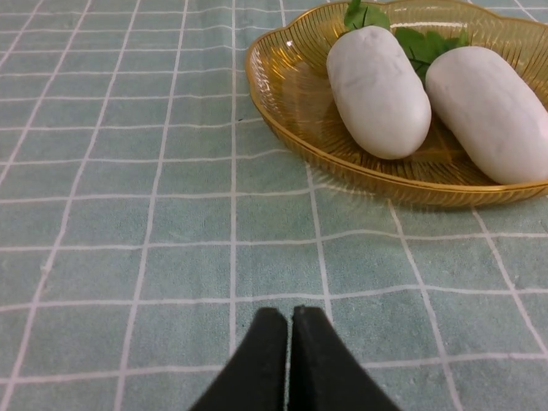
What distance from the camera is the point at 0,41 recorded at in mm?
485

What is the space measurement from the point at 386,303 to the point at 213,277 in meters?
0.087

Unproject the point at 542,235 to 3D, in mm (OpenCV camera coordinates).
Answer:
(148, 17, 306)

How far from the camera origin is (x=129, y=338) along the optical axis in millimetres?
256

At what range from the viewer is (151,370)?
243mm

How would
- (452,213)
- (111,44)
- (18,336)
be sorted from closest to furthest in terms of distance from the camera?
(18,336), (452,213), (111,44)

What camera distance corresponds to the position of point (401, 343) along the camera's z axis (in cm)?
25.4

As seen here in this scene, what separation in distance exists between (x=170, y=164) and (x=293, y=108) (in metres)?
0.101

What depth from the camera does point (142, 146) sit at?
37.1 centimetres

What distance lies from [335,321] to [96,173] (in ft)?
0.591

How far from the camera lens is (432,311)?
0.266 meters

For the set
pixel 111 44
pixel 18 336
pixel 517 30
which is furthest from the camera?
pixel 111 44

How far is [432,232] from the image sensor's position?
0.309 meters

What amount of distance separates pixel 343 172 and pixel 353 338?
0.096m

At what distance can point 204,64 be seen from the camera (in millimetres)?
457

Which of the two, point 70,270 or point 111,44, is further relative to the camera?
point 111,44

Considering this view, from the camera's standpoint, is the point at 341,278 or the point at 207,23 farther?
the point at 207,23

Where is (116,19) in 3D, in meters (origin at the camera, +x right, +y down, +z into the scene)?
(-0.147, -0.174, 0.523)

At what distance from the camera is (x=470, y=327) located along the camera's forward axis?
0.259m

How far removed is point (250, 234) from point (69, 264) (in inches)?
3.79

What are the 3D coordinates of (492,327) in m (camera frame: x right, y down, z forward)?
(0.102, 0.058, 0.259)

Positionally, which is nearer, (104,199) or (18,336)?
(18,336)

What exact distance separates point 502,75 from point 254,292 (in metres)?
0.203
